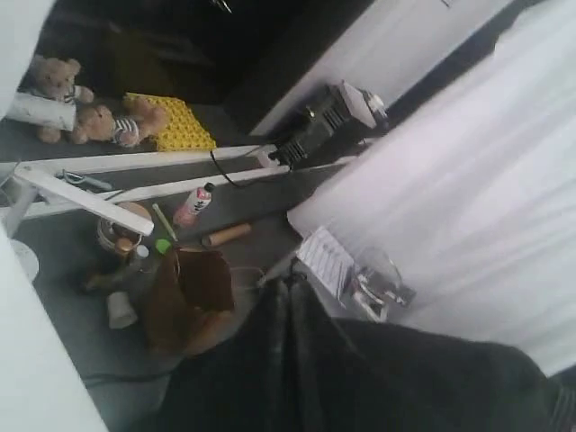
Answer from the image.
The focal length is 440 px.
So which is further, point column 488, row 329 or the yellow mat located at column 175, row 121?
yellow mat located at column 175, row 121
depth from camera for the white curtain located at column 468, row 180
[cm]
129.8
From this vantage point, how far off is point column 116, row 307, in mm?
1134
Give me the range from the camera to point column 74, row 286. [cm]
112.2
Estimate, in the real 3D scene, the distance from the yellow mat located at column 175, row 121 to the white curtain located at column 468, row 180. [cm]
111.6
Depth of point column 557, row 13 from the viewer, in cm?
113.6
